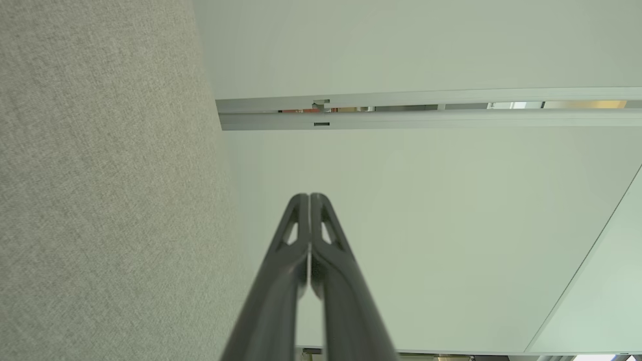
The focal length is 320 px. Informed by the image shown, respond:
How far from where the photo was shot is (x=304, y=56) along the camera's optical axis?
0.629 meters

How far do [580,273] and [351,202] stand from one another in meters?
0.706

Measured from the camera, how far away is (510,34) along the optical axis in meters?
0.615

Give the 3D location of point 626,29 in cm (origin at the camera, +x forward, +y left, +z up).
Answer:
(60.6, -57.9, 28.7)

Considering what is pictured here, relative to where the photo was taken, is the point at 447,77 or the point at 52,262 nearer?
the point at 52,262

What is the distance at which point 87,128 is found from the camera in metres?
0.172

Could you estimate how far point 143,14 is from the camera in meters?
0.229

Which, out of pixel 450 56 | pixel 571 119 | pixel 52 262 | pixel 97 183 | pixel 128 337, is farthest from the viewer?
pixel 571 119

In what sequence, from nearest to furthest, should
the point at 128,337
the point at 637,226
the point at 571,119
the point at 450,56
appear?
1. the point at 128,337
2. the point at 450,56
3. the point at 571,119
4. the point at 637,226

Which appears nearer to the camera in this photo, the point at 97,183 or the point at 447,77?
the point at 97,183

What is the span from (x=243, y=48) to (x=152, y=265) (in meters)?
0.510

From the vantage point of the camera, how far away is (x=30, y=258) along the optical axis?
13.7 cm

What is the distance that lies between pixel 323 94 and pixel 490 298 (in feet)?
2.731

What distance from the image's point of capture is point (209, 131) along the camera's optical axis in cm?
35.3

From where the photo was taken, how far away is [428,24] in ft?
1.972

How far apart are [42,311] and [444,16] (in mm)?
691

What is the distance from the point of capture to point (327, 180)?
0.796 meters

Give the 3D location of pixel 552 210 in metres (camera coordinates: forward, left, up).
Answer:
(0.813, -0.581, -0.076)

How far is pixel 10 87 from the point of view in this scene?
0.422 feet

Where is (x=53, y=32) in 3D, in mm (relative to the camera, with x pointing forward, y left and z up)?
(151, 139, 77)

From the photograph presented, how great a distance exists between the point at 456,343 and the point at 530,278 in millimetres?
388

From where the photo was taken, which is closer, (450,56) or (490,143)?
(450,56)

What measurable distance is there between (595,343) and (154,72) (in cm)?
155.7
